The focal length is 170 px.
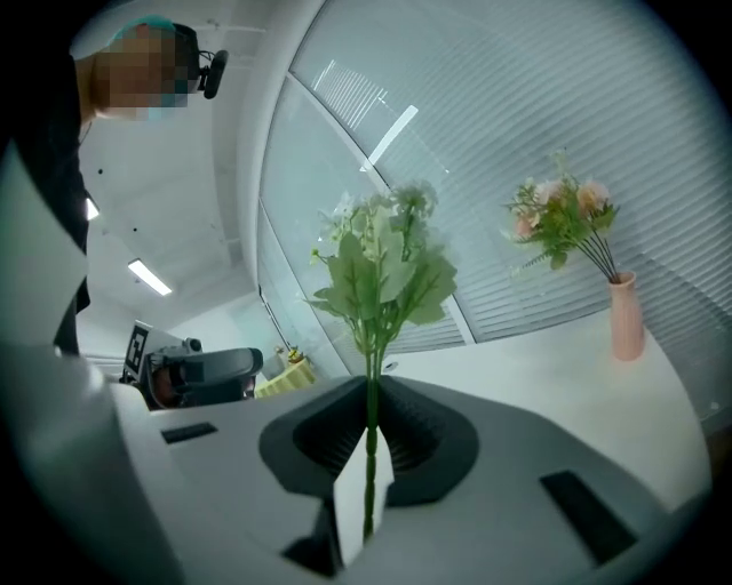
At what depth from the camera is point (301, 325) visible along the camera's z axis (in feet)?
5.597

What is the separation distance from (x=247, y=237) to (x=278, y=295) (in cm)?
104.7

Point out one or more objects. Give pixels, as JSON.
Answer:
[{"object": "pink vase", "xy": [623, 313]}]

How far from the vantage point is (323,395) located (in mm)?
77

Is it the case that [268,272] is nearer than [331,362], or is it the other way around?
[331,362]

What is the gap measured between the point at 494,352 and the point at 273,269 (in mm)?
1989

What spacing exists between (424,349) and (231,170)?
9.095ft

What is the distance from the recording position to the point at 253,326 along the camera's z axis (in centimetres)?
310.1

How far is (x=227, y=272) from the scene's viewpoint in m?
3.087

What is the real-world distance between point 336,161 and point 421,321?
752 millimetres

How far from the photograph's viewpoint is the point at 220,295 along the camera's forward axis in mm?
2928

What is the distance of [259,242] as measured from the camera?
1.904m

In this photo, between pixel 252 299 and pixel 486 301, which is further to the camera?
pixel 252 299

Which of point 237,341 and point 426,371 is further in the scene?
point 237,341

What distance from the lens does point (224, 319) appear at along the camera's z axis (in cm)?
286.3

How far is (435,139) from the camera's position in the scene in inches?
13.59

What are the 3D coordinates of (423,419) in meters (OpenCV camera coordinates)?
(0.025, 0.060, 0.066)

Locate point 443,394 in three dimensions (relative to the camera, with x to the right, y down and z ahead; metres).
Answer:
(0.039, 0.054, 0.077)
